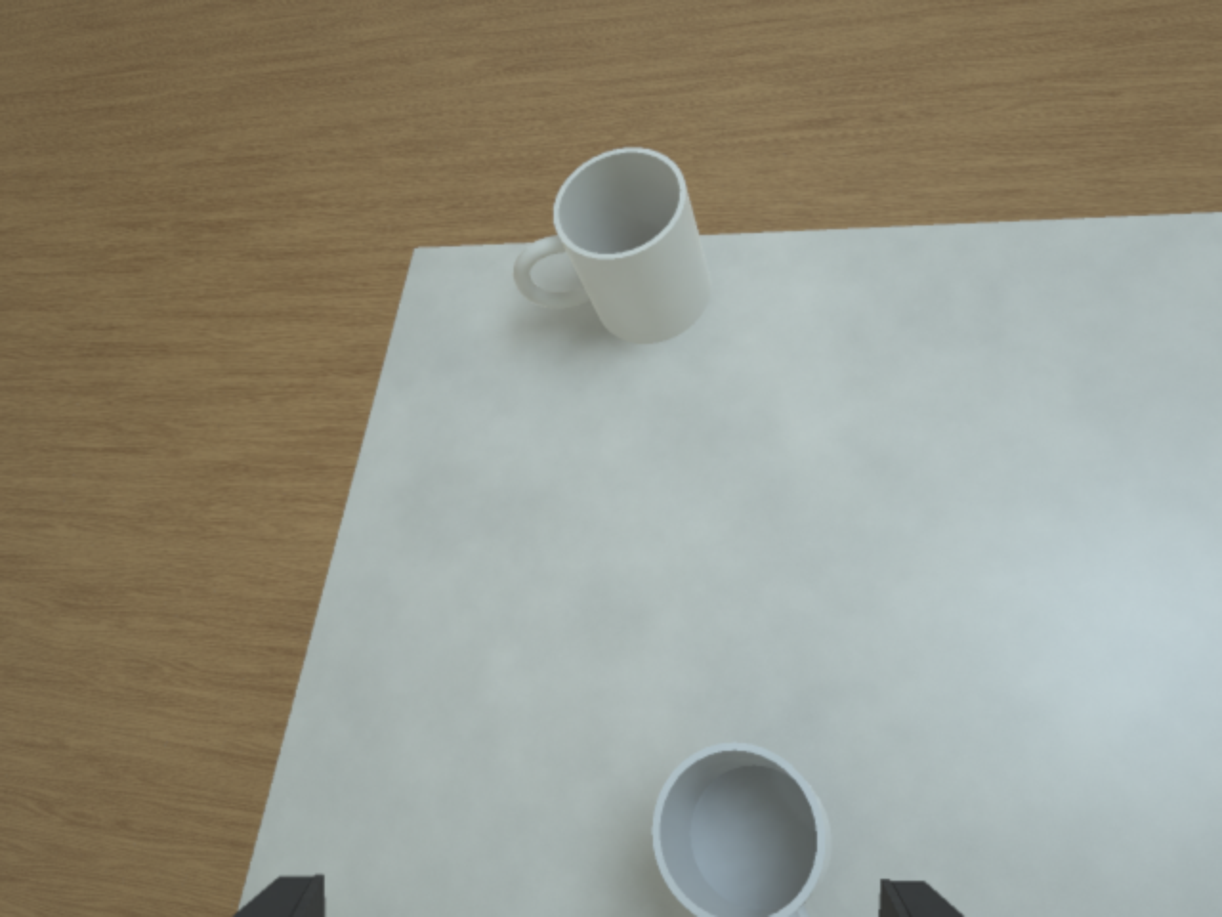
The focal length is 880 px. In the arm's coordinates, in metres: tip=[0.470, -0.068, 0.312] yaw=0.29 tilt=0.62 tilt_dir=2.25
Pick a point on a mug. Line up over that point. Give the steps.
Mug: pixel (741, 833)
Going straight down, the gripper lands at: (772, 869)
Offset right in the image ≈ -0.013 m
Offset up in the image ≈ 0.014 m
Image right, in the arm's axes = (cos(yaw), sin(yaw)) = (cos(0.29), sin(0.29)) = (0.958, 0.286)
Image up, in the arm's axes = (-sin(yaw), cos(yaw)) = (-0.286, 0.958)
Move = offset right * image right + offset up * image up = -0.013 * (0.958, 0.286) + 0.014 * (-0.286, 0.958) = (-0.016, 0.010) m
Target = tip + move = (0.470, -0.068) + (-0.016, 0.010) = (0.454, -0.058) m
Length of the move = sqrt((-0.016)^2 + 0.010^2) = 0.019 m
Lined up already (within 0.02 m)? 0.019 < 0.02, so yes
